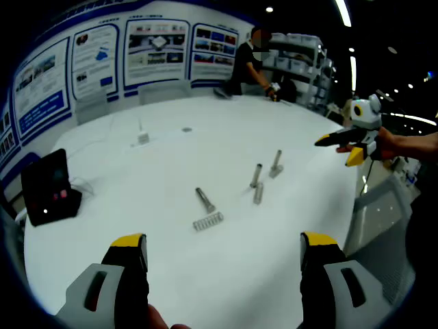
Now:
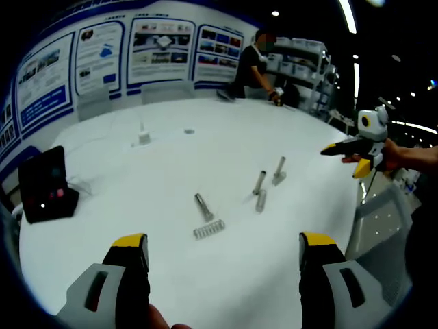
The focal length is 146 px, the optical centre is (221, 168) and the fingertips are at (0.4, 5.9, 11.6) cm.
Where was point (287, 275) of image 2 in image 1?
[288, 274]
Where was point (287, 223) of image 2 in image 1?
[286, 216]
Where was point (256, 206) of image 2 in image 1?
[254, 199]
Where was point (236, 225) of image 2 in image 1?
[235, 218]
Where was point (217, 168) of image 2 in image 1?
[215, 164]
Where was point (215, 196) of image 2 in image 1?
[214, 190]
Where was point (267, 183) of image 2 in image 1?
[264, 176]
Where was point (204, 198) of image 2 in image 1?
[205, 192]
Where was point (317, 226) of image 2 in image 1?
[315, 218]
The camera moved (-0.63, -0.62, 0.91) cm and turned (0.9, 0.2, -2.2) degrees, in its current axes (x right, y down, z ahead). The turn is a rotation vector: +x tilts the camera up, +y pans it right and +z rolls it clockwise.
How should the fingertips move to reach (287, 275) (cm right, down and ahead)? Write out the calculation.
Same point in image 1: (288, 274)
Lens distortion: too large to triangulate
Estimated depth: about 16.5 cm
Right of the camera: about 10.5 cm
Down from the camera: about 17.0 cm
Offset = (right, down, depth) - fingertips = (10.5, 17.0, 16.5) - (0.4, 5.9, 11.6) = (10.1, 11.1, 4.9) cm
Would the fingertips close on that exact spot? no
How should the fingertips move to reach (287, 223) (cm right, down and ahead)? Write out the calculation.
Same point in image 1: (286, 216)
Lens distortion: too large to triangulate
Estimated depth: about 25.0 cm
Right of the camera: about 12.9 cm
Down from the camera: about 10.8 cm
Offset = (right, down, depth) - fingertips = (12.9, 10.8, 25.0) - (0.4, 5.9, 11.6) = (12.5, 4.9, 13.4) cm
Would the fingertips close on that exact spot? no
